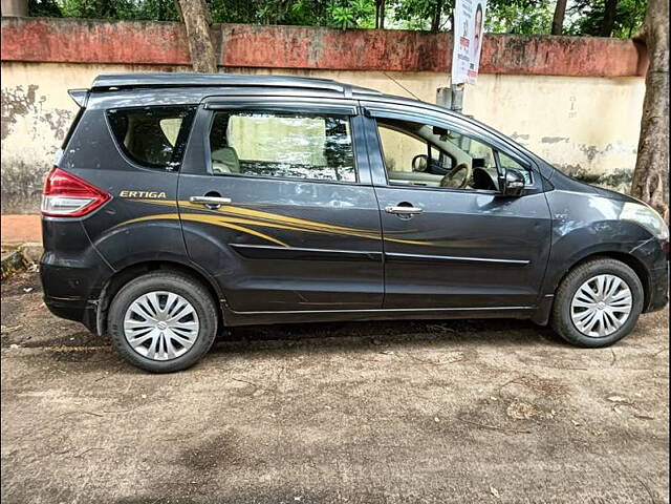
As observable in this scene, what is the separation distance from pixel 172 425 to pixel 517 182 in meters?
2.58

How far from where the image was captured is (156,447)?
2.49 metres

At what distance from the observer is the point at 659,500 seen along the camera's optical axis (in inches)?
85.5

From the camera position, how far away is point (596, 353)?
3572 mm

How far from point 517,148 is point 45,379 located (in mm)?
3462

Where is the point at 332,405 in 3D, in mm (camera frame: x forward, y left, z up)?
(2881, 15, -893)

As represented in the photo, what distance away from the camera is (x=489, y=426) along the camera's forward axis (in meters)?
2.70

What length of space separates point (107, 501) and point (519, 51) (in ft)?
20.5

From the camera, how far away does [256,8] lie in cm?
698

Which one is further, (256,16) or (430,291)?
(256,16)

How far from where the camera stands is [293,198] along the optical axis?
3160 mm

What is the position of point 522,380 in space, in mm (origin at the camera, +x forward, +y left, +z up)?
(3180, -1201, -824)

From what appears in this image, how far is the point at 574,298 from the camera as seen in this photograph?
139 inches

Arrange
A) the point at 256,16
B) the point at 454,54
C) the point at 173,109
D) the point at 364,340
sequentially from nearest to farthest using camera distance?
the point at 173,109 → the point at 364,340 → the point at 454,54 → the point at 256,16

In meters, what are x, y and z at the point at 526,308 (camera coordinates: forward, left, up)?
(3.54, -1.37, -0.40)

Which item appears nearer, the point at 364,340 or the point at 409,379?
the point at 409,379

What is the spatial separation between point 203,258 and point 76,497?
1438 mm

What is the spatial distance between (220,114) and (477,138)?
1.74 metres

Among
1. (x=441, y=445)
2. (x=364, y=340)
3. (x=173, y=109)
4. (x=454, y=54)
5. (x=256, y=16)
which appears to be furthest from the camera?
(x=256, y=16)

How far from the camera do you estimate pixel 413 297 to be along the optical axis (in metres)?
3.39

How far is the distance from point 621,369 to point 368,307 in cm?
175

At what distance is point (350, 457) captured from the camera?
2443 mm

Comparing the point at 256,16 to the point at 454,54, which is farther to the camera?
the point at 256,16
